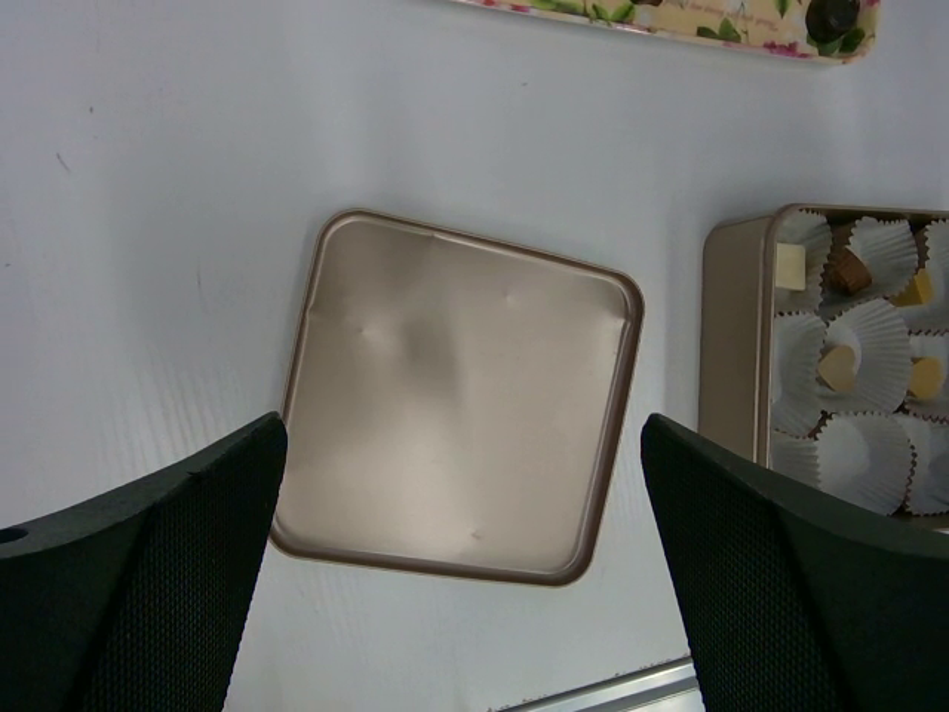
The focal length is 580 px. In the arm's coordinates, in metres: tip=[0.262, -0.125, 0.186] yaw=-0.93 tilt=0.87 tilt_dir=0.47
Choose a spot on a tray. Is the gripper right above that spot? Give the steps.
Tray: at (463, 370)
Going straight down, the gripper lands at: (401, 384)
Offset right in the picture ≈ 0.035 m
Offset up in the picture ≈ 0.008 m
Picture right, in the arm's axes = (cos(yaw), sin(yaw)) = (cos(-0.93), sin(-0.93)) = (0.598, -0.802)
Picture up, in the arm's axes = (-sin(yaw), cos(yaw)) = (0.802, 0.598)
Move = offset right × picture right + offset up × picture up = 0.035 × (0.598, -0.802) + 0.008 × (0.802, 0.598) = (0.027, -0.023) m
New position = tip + move = (0.262, -0.125) + (0.027, -0.023) = (0.289, -0.148) m
Distance to move = √(0.027² + (-0.023)²) = 0.035 m
Lined up (within 0.02 m)? 0.035 ≥ 0.02, so no
